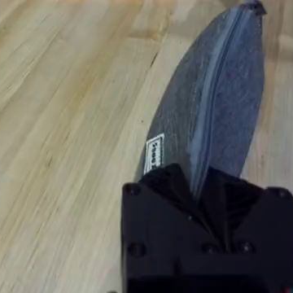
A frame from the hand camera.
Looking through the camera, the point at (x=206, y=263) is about 9 centimeters away.
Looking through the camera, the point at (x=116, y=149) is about 29 centimeters away.
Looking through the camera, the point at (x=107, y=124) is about 31 centimeters away.
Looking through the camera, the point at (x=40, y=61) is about 36 centimeters away.
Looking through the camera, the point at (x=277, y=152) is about 29 centimeters away.
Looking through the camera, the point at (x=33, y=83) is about 34 centimeters away.
